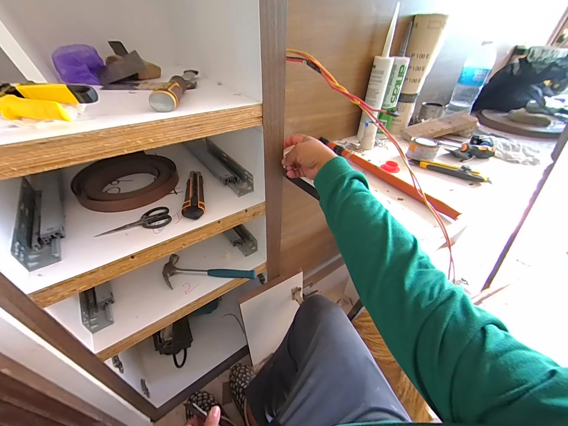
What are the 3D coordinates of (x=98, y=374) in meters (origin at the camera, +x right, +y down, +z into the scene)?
(-0.403, 0.350, 0.521)

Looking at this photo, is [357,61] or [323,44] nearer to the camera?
[323,44]

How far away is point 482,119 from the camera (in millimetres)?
976

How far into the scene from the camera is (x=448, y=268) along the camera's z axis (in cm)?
40.3

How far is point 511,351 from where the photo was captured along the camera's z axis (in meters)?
0.195

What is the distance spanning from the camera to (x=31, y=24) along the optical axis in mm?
503

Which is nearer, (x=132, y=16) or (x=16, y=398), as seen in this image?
(x=16, y=398)

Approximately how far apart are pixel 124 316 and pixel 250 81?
0.578 meters

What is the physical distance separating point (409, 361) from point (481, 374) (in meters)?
0.071

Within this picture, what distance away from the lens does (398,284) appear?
27.8 cm

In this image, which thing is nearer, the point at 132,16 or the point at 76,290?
the point at 76,290

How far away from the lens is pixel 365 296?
32.0cm

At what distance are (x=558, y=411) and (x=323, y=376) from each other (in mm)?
417

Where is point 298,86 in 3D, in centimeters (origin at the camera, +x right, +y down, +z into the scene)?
(3.3, -29.3, 55.5)

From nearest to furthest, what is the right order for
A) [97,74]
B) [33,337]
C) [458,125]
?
[33,337] < [97,74] < [458,125]

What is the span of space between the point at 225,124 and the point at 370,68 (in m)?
0.475

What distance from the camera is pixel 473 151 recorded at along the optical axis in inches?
24.45

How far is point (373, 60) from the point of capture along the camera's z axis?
0.634 metres

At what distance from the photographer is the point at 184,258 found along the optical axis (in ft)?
2.237

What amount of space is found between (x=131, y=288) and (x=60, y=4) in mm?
664

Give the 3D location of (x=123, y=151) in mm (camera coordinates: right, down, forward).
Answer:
(-226, -87, 338)

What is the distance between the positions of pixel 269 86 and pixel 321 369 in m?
0.569

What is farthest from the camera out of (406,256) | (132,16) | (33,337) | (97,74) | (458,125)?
(458,125)
